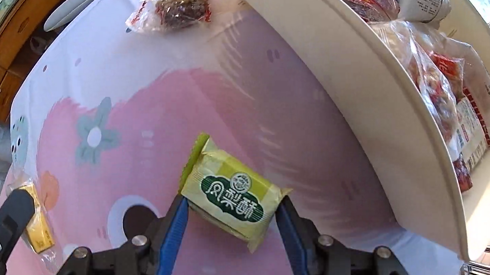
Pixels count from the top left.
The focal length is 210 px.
Check whether the width of the green packet at (227, 193) is under 2 centimetres.
(A) Yes (B) No
=> (B) No
So how far away from us is the white basket at (373, 92) in this picture?
(A) 8.6 centimetres (B) 4.1 centimetres
=> (A) 8.6 centimetres
Longest visible extent of the green packet at (227, 193)?
(A) 5.7 centimetres (B) 3.5 centimetres
=> (A) 5.7 centimetres
